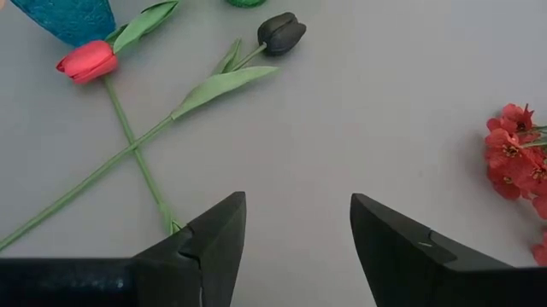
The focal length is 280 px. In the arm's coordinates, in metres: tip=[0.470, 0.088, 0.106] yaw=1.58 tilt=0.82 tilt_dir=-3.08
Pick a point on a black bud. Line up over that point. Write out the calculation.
Black bud: at (282, 33)
Going straight down, the gripper lands at: (296, 242)
Gap right in the picture ~ -0.008 m
Gap up in the picture ~ 0.182 m
Picture right, in the arm's axes = (cos(yaw), sin(yaw)) = (cos(1.58), sin(1.58)) = (-0.009, 1.000)
Picture up, in the arm's axes = (-sin(yaw), cos(yaw)) = (-1.000, -0.009)
Move = gap right * picture right + gap up * picture up = -0.008 * (-0.009, 1.000) + 0.182 * (-1.000, -0.009) = (-0.182, -0.010) m
Goal = tip + move = (0.470, 0.088) + (-0.182, -0.010) = (0.288, 0.078) m
Distance to move = sqrt((-0.182)**2 + (-0.010)**2) = 0.182 m
Already lined up (within 0.02 m)? 0.182 >= 0.02, so no
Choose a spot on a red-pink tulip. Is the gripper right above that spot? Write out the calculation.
Red-pink tulip: at (88, 61)
Going straight down, the gripper lands at: (296, 242)
Gap right in the picture ~ -0.173 m
Gap up in the picture ~ 0.141 m
Picture right, in the arm's axes = (cos(yaw), sin(yaw)) = (cos(1.58), sin(1.58)) = (-0.009, 1.000)
Picture up, in the arm's axes = (-sin(yaw), cos(yaw)) = (-1.000, -0.009)
Move = gap right * picture right + gap up * picture up = -0.173 * (-0.009, 1.000) + 0.141 * (-1.000, -0.009) = (-0.139, -0.174) m
Goal = tip + move = (0.470, 0.088) + (-0.139, -0.174) = (0.331, -0.086) m
Distance to move = sqrt((-0.139)**2 + (-0.174)**2) = 0.223 m
Lined up (within 0.02 m)? 0.223 >= 0.02, so no
